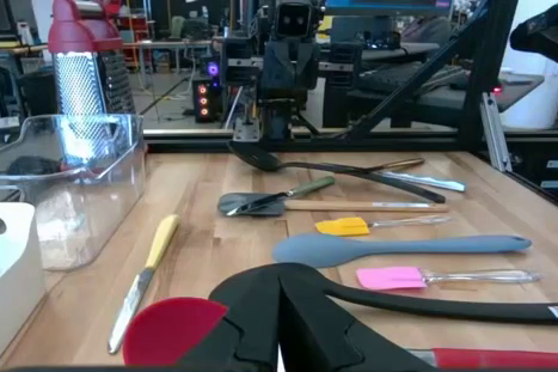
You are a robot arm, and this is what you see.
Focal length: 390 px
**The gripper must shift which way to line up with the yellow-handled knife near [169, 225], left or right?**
Left

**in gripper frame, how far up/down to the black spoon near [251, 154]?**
34 mm down

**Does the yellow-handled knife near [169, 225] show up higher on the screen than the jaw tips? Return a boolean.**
True

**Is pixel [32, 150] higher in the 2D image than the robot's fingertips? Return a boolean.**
True

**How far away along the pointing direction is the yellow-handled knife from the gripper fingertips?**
~232 mm

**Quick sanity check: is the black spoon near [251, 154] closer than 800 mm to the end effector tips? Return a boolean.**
True

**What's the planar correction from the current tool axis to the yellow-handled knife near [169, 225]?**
77 mm to the left / 70 mm down

